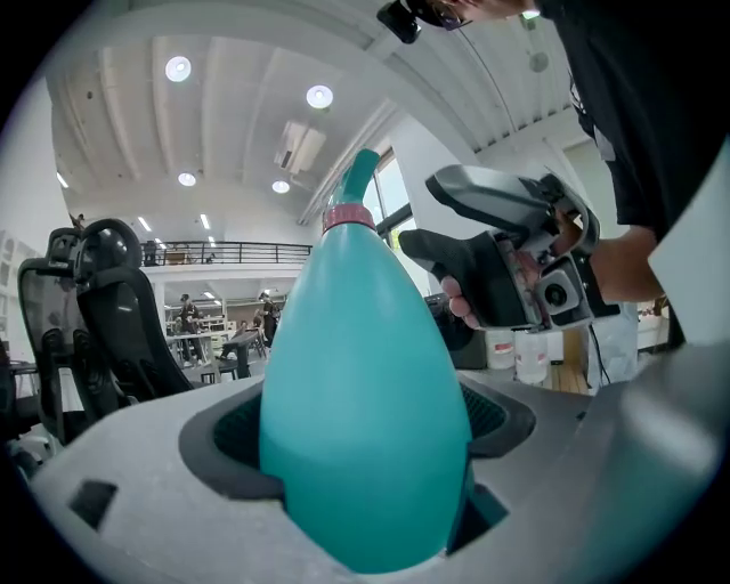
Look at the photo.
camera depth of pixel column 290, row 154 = 321.1 centimeters.
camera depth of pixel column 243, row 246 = 467.9 centimeters.
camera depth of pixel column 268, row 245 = 517.5 centimeters.
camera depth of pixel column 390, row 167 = 348.6 centimeters.
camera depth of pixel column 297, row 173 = 430.7 centimeters.
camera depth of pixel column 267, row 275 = 498.4 centimeters.
